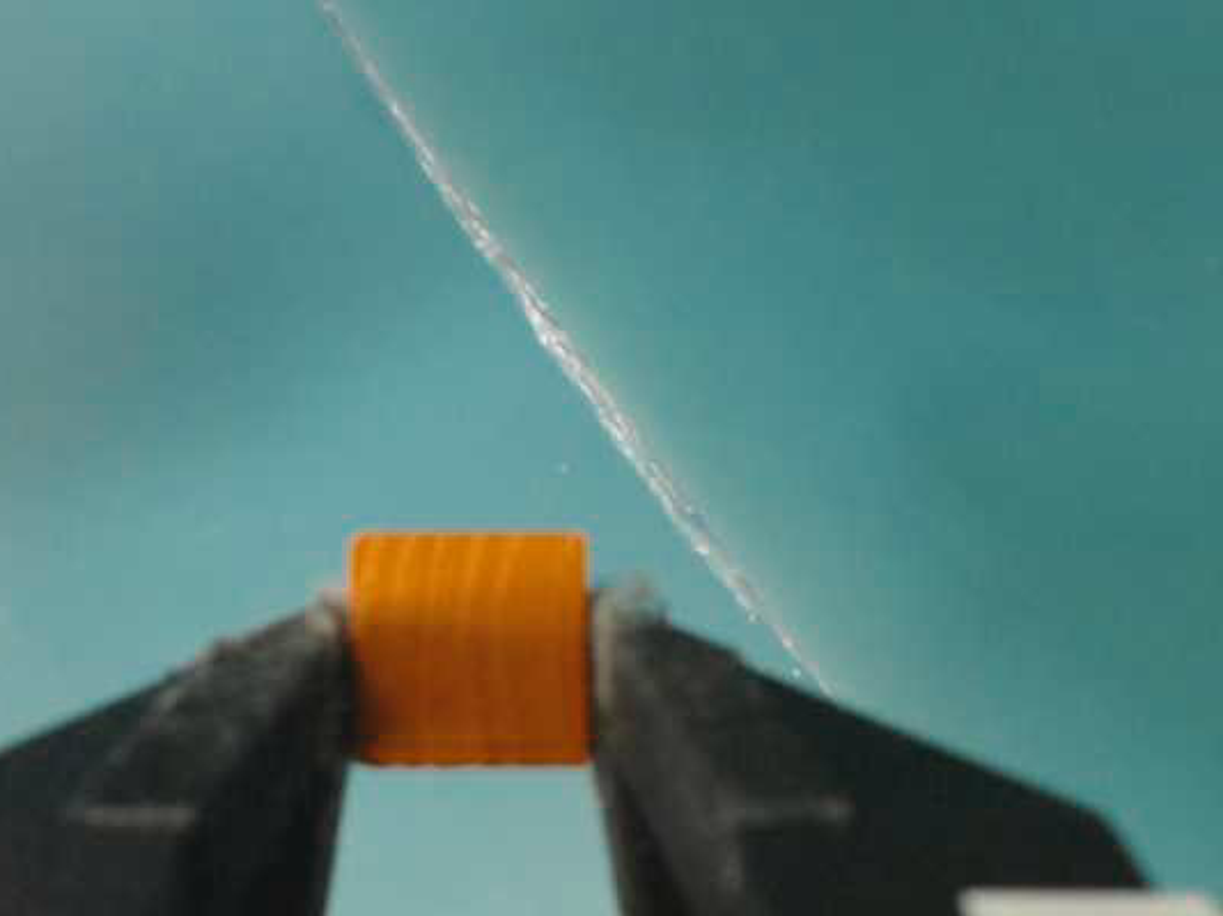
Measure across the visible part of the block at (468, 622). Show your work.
Real size ≈ 2.3 cm
Edge pixels: (468, 533), (468, 765)
Apparent size = 765 - 533 = 232 px
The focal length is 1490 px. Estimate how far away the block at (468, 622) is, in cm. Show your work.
Depth = focal length · real size / apparent size = 1490 · 2.3 / 232 = 14.8 cm
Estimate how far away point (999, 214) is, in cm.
31.2
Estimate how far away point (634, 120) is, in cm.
33.2
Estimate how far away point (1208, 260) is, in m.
0.305
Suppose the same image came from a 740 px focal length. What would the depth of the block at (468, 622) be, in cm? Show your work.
Depth = focal length · real size / apparent size = 740 · 2.3 / 232 = 7.3 cm
